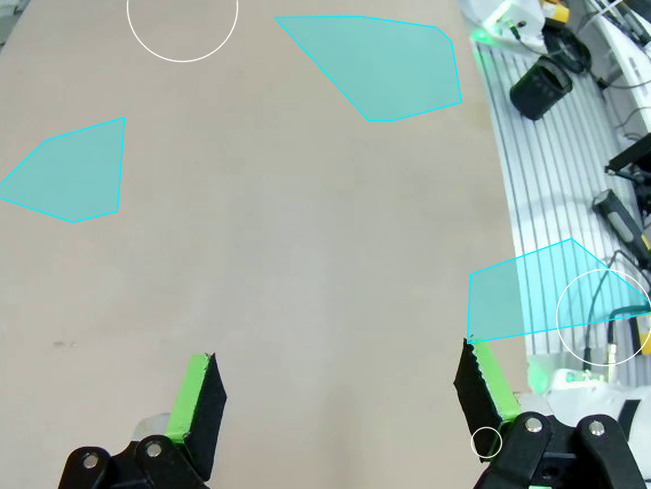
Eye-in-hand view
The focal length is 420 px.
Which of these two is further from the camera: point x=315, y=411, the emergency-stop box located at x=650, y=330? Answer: Measured from the camera, the farther of point x=315, y=411 and the emergency-stop box located at x=650, y=330 is the emergency-stop box located at x=650, y=330.
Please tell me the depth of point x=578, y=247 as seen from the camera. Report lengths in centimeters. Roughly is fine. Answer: From where the picture was taken, point x=578, y=247 is about 64 centimeters away.
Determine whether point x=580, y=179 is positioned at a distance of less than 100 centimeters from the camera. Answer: Yes.
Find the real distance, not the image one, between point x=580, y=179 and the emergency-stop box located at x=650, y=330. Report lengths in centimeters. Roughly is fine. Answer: Going straight from point x=580, y=179 to the emergency-stop box located at x=650, y=330 covers 32 centimeters.
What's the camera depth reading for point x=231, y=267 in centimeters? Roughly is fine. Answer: The distance from the camera to point x=231, y=267 is 35 centimeters.
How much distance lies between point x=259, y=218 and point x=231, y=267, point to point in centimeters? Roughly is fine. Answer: Taking depth into account, point x=259, y=218 and point x=231, y=267 are 5 centimeters apart.
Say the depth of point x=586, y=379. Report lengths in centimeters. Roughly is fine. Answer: Seen from the camera, point x=586, y=379 lies at a depth of 48 centimeters.
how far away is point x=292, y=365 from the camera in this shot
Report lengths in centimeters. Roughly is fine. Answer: The camera depth at point x=292, y=365 is 33 centimeters.
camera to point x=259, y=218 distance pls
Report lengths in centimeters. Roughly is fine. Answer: The depth of point x=259, y=218 is 36 centimeters.
